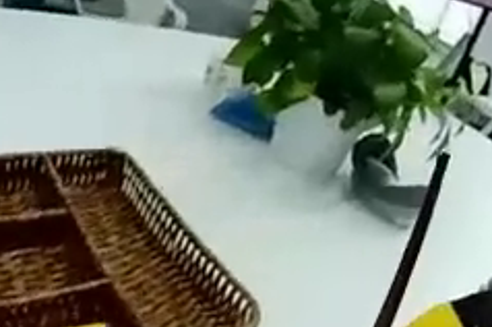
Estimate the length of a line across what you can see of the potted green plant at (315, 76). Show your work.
Physical span: about 25.0 cm
Opposite edges: (261, 106), (412, 24)
Span in pixels = sqrt((412 - 261)^2 + (106 - 24)^2) = 172 px
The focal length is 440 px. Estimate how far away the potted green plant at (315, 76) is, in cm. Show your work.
Distance from the camera = focal length * physical span / span in pixels = 440 * 25.0 / 172 = 64.0 cm
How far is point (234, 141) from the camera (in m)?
0.71
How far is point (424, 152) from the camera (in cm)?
109.1
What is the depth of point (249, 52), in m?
0.64
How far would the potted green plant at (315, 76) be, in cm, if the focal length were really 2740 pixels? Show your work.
Distance from the camera = focal length * physical span / span in pixels = 2740 * 25.0 / 172 = 398.3 cm
